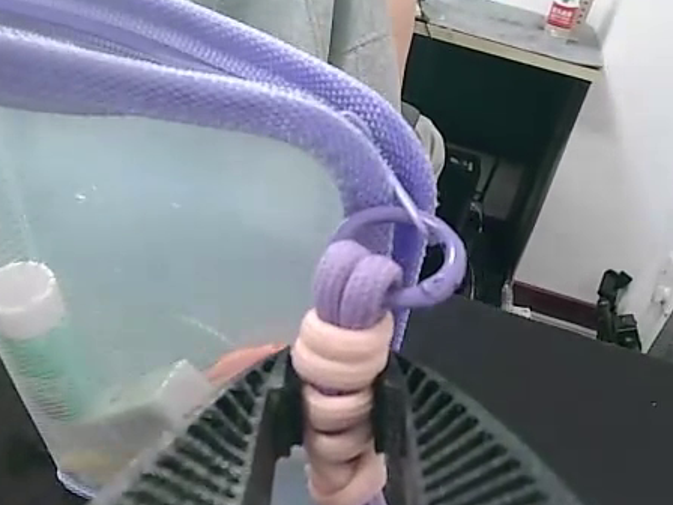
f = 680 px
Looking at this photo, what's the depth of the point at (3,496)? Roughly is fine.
approx. 26 centimetres

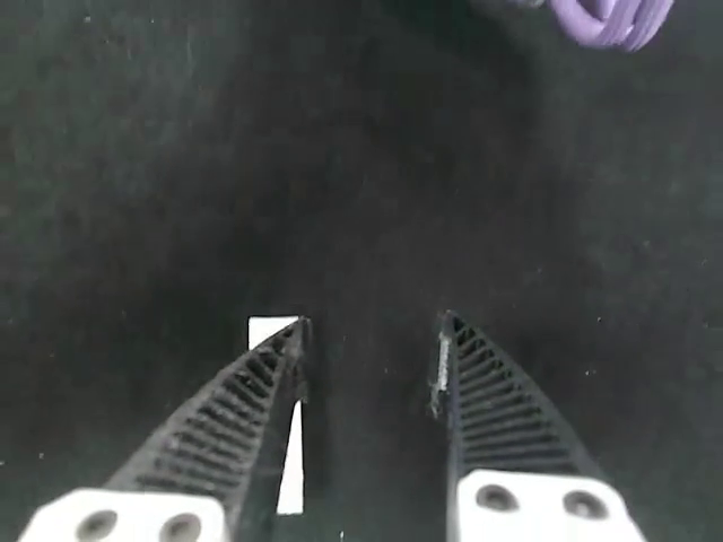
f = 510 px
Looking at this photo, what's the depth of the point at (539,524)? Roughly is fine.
approx. 7 centimetres

